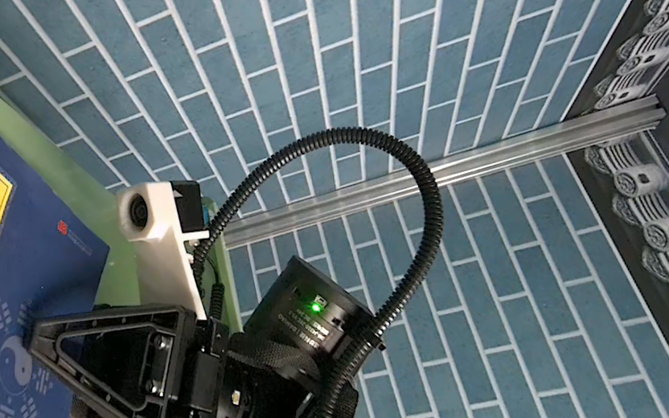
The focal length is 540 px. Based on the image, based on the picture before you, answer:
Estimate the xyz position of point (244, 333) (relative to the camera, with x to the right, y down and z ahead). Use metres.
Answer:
(-0.054, 0.070, 0.322)

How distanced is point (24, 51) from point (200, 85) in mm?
200

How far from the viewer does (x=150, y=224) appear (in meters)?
0.278

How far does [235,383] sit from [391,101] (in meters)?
0.516

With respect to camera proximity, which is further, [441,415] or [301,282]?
[441,415]

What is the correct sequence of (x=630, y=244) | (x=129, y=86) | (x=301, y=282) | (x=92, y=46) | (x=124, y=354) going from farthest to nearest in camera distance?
(x=630, y=244) > (x=129, y=86) > (x=92, y=46) > (x=301, y=282) > (x=124, y=354)

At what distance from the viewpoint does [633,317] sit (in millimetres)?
867

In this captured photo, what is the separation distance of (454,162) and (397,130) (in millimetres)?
150

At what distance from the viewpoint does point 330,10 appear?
22.57 inches

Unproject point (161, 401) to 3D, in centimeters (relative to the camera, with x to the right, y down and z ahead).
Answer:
(-8.0, 8.5, 24.0)

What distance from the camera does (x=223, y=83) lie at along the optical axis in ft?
2.022

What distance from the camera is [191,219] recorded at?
0.976 ft

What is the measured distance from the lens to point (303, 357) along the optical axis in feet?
1.045

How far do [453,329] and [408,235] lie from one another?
0.473 ft

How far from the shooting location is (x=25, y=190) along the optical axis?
222mm

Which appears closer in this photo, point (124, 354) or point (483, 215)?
point (124, 354)

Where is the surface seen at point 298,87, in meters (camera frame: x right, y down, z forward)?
(-0.048, -0.133, 0.665)

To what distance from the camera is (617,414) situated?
82.5cm

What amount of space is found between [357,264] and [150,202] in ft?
2.158

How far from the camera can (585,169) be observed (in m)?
0.947

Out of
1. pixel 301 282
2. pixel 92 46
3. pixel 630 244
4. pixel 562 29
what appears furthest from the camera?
pixel 630 244

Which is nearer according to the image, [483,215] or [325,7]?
[325,7]

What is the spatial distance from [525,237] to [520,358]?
163 mm
